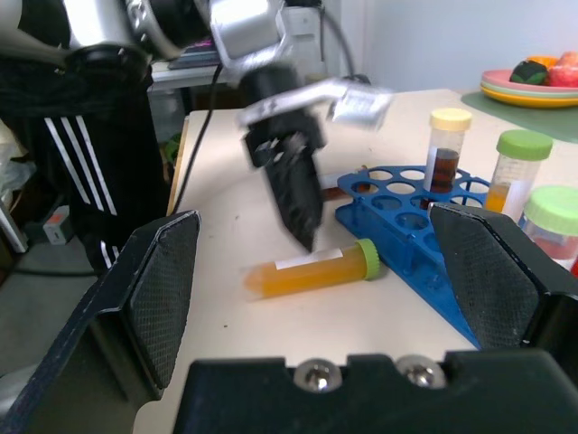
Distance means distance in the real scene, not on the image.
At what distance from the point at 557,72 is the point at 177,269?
833mm

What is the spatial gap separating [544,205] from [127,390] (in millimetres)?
204

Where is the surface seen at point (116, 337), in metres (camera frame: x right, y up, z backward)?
(-0.030, -0.022, -0.062)

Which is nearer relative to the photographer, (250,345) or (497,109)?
(250,345)

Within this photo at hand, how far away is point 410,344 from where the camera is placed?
0.820 feet

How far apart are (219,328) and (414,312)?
0.491 feet

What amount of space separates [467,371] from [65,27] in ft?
1.12

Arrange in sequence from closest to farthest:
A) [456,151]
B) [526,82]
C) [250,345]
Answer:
[250,345] < [456,151] < [526,82]

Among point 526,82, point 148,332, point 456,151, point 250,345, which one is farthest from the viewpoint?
point 526,82

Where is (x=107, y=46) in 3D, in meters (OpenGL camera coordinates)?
(-0.139, 0.131, -0.276)

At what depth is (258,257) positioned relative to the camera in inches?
13.30

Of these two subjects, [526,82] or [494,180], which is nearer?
[494,180]

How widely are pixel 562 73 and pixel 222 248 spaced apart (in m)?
0.71

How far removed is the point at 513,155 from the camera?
254mm

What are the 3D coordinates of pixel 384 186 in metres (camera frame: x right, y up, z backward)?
(0.096, 0.027, -0.348)

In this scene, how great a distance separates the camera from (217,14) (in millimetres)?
253

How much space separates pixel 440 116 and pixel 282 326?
0.22 metres

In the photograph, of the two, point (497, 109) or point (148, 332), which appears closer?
point (148, 332)

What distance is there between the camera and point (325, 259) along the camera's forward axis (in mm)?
287

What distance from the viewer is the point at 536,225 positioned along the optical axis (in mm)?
186

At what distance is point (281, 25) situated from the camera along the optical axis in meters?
0.26

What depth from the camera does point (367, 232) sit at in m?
0.34

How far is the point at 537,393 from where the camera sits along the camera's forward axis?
4.4cm
